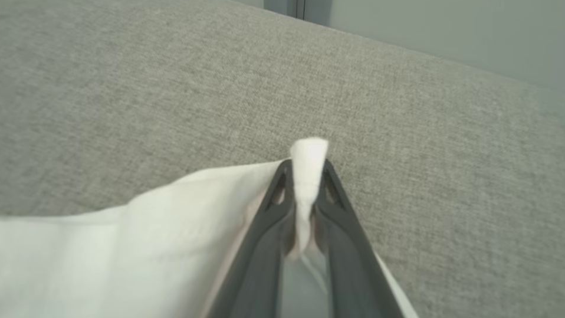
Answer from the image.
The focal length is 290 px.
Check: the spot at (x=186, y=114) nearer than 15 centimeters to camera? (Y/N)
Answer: Y
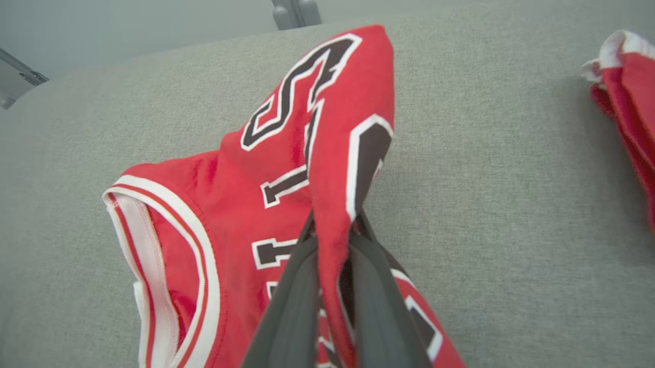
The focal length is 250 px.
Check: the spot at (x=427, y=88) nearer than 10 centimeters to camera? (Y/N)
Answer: N
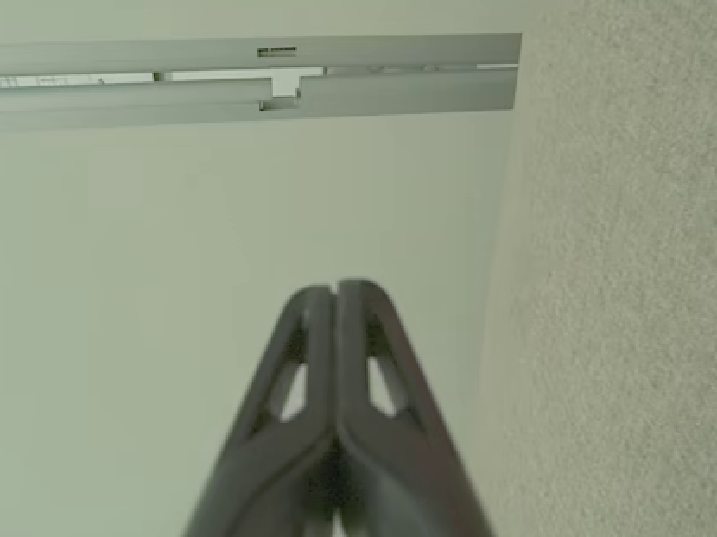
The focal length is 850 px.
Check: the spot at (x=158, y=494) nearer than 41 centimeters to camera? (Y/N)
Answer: N
